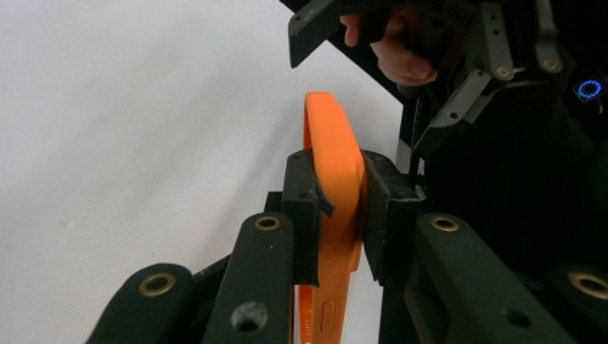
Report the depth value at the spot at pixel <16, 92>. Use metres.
0.200 metres
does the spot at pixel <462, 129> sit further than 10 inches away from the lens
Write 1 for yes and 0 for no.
0
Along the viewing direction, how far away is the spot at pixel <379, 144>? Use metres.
0.406 metres
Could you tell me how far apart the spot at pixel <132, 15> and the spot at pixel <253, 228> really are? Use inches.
11.9 inches
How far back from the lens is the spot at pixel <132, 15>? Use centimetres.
28.3 centimetres
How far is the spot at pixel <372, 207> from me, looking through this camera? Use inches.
3.4 inches
